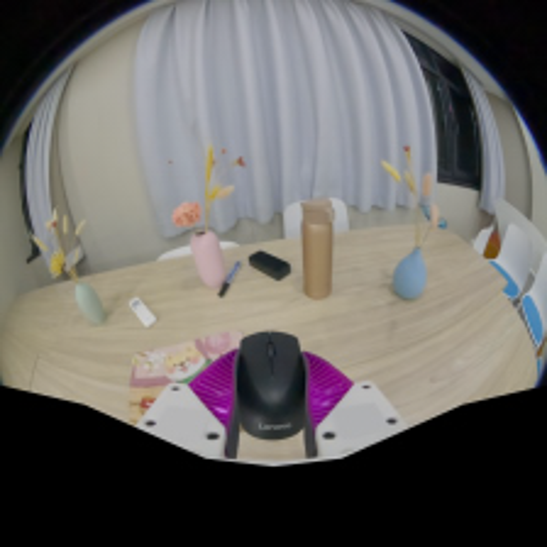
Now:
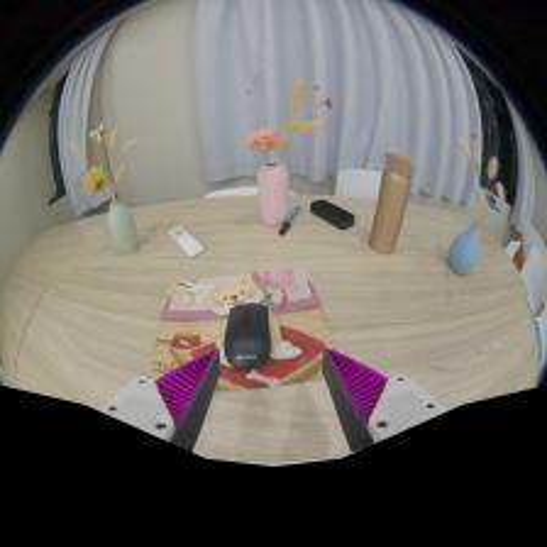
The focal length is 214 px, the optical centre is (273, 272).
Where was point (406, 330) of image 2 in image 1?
hidden
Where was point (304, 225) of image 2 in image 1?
[242, 282]
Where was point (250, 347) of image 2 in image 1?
hidden
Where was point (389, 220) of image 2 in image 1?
[316, 269]
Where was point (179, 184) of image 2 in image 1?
[139, 241]
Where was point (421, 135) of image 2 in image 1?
[365, 151]
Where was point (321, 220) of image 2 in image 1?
[259, 273]
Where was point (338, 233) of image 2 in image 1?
[274, 284]
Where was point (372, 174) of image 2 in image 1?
hidden
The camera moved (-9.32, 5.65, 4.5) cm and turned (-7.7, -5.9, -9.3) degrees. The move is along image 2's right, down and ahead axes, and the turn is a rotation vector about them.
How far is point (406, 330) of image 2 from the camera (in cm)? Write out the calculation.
Same point in image 1: hidden, so can't triangulate
Estimated depth ≈ 28.0 cm
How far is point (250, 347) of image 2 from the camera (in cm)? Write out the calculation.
Same point in image 1: hidden, so can't triangulate
Estimated depth ≈ 23.9 cm
